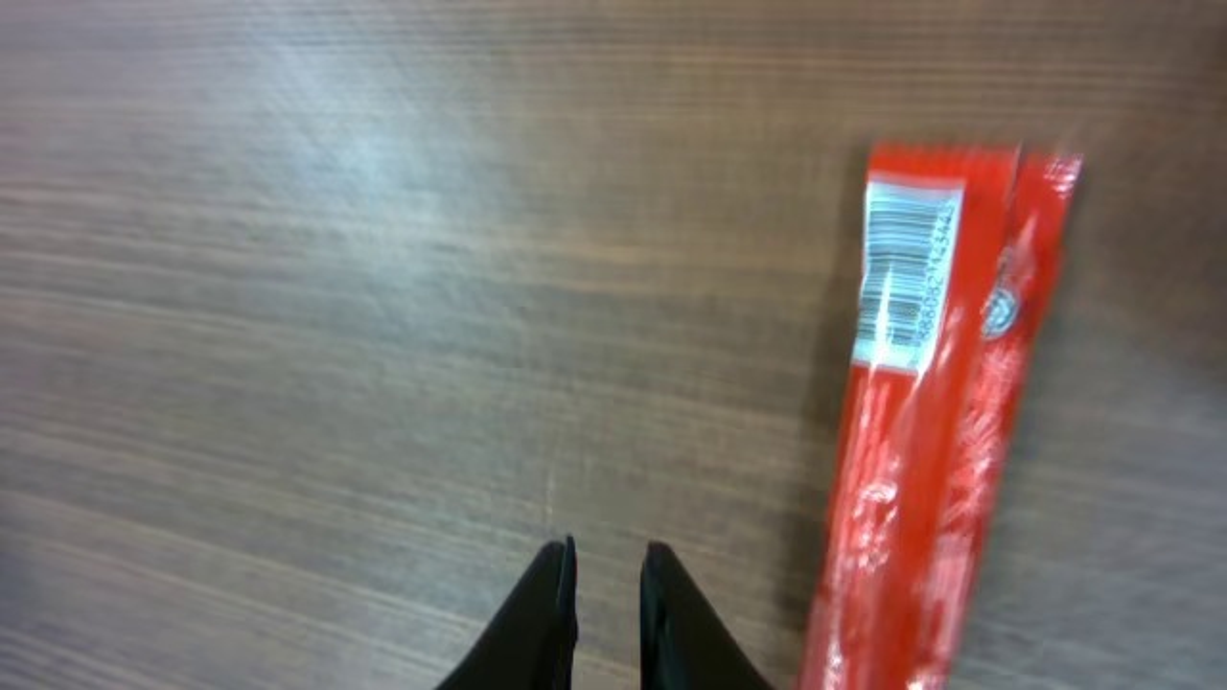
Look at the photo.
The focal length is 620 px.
Query: How far does the barcode near (909, 211) extend at its longest? A rough figure will do.
Result: 3 cm
